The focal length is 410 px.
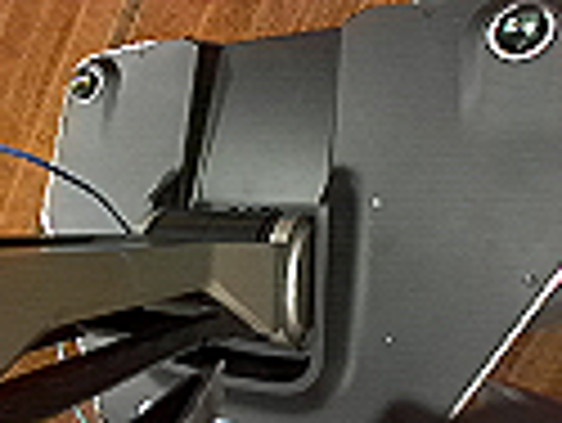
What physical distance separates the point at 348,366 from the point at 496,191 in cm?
21.2

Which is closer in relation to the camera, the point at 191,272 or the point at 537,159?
the point at 191,272

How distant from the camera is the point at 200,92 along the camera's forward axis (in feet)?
1.731

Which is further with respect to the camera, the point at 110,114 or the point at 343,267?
the point at 110,114

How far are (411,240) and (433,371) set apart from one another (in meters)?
0.118

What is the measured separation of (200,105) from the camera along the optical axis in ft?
1.728

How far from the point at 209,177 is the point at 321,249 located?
20.8 centimetres

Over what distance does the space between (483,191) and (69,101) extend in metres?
0.557

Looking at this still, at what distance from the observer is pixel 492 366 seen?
0.349m

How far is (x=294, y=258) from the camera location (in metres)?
0.349

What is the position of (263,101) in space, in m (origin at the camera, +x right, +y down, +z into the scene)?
(-0.022, -0.138, 0.506)

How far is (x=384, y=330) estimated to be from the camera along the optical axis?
1.227 feet

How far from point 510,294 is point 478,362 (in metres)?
0.065

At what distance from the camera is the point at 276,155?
488 millimetres

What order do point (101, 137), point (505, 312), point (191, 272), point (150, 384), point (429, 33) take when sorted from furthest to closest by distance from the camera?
point (101, 137) → point (150, 384) → point (429, 33) → point (505, 312) → point (191, 272)

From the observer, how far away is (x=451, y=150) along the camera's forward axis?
1.260 ft

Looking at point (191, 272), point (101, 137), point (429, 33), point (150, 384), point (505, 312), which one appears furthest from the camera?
point (101, 137)

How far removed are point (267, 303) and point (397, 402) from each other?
158 millimetres

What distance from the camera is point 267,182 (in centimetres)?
48.8

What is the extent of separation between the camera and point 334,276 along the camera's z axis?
394 millimetres

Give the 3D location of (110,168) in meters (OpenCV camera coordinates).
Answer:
(-0.229, -0.058, 0.549)

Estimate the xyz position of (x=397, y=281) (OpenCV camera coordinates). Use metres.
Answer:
(0.109, 0.065, 0.378)

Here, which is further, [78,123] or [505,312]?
[78,123]
